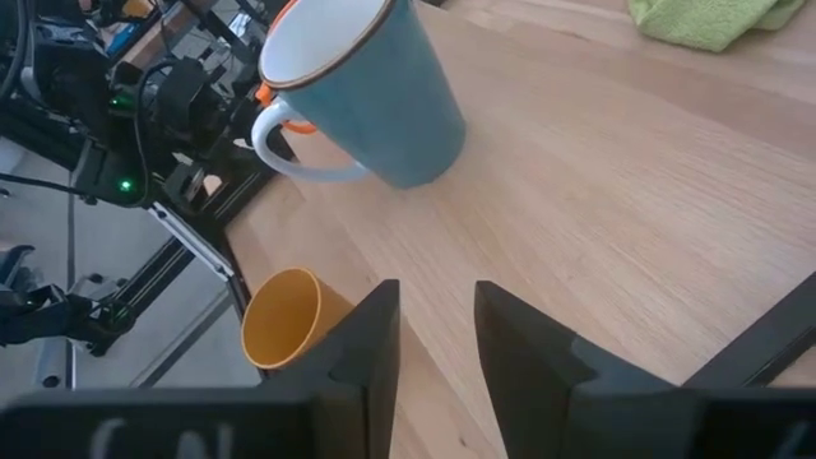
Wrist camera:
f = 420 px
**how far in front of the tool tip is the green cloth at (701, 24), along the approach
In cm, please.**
33.8 cm.

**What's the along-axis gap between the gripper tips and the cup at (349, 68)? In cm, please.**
12.5 cm.

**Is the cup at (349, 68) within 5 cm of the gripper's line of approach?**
Nope.

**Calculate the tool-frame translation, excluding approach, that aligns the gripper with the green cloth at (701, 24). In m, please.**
0.266 m right, 0.099 m up.

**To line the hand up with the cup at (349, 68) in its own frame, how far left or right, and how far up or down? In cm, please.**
4.0 cm left, 5.8 cm up.

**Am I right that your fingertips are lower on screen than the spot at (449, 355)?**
Nope.

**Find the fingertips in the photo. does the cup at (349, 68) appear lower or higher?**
Higher.

